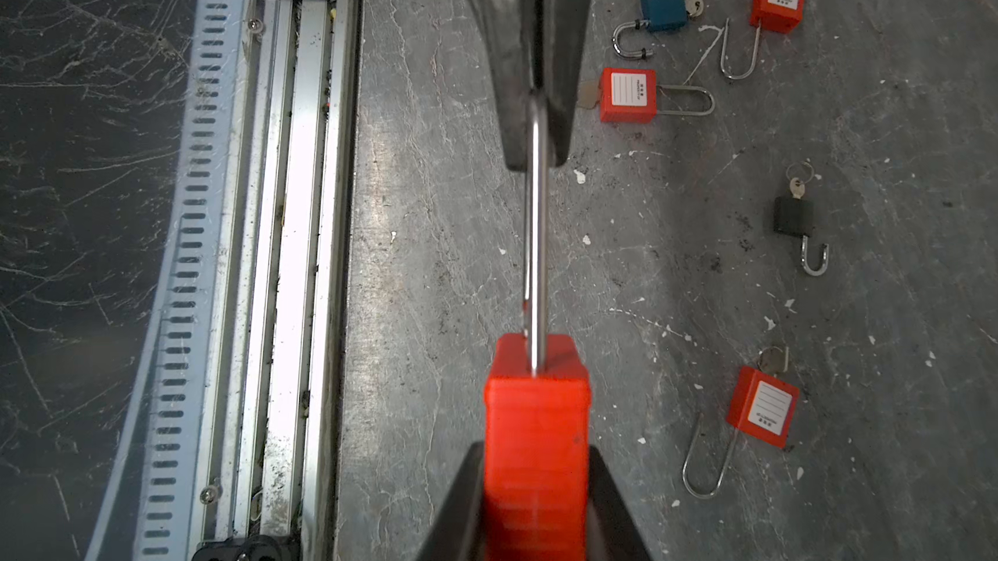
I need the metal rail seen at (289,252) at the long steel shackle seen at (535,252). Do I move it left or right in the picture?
right
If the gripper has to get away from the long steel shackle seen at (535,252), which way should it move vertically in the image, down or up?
down
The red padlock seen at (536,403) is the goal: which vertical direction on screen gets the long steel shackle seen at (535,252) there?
down
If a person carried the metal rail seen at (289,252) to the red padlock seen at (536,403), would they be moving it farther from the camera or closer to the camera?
closer
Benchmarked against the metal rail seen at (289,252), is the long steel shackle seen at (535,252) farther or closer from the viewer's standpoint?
closer
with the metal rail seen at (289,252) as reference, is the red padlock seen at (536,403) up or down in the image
down
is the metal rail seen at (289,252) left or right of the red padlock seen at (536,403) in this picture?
left
